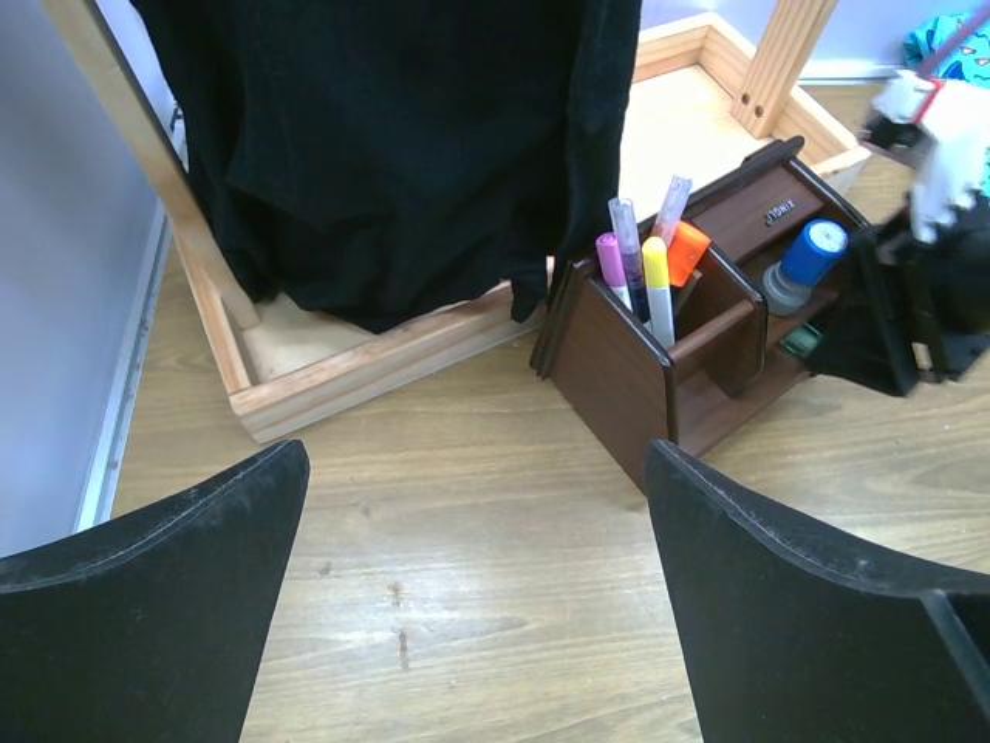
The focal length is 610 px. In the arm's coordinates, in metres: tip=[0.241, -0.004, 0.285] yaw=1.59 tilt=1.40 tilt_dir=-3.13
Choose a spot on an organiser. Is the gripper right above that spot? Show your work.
Organiser: pixel (638, 390)
Spot straight below the gripper: (467, 621)
Gap right in the picture ≈ 0.099 m
Gap up in the picture ≈ 0.117 m
Picture right, in the arm's axes = (cos(yaw), sin(yaw)) = (cos(1.59), sin(1.59)) = (-0.019, 1.000)
Picture up, in the arm's axes = (-sin(yaw), cos(yaw)) = (-1.000, -0.019)
Move = gap right × picture right + gap up × picture up = 0.099 × (-0.019, 1.000) + 0.117 × (-1.000, -0.019) = (-0.119, 0.097) m
Target = tip + move = (0.241, -0.004) + (-0.119, 0.097) = (0.122, 0.093) m
Distance to move = √((-0.119)² + 0.097²) = 0.154 m
Lined up (within 0.02 m)? 0.154 ≥ 0.02, so no
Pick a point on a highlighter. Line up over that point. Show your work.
Highlighter: pixel (655, 251)
Spot straight below the gripper: (467, 621)
Gap right in the picture ≈ 0.097 m
Gap up in the picture ≈ 0.167 m
Picture right, in the arm's axes = (cos(yaw), sin(yaw)) = (cos(1.59), sin(1.59)) = (-0.019, 1.000)
Picture up, in the arm's axes = (-sin(yaw), cos(yaw)) = (-1.000, -0.019)
Move = gap right × picture right + gap up × picture up = 0.097 × (-0.019, 1.000) + 0.167 × (-1.000, -0.019) = (-0.169, 0.094) m
Target = tip + move = (0.241, -0.004) + (-0.169, 0.094) = (0.072, 0.090) m
Distance to move = √((-0.169)² + 0.094²) = 0.193 m
Lined up before the move (within 0.02 m)? 0.193 ≥ 0.02, so no
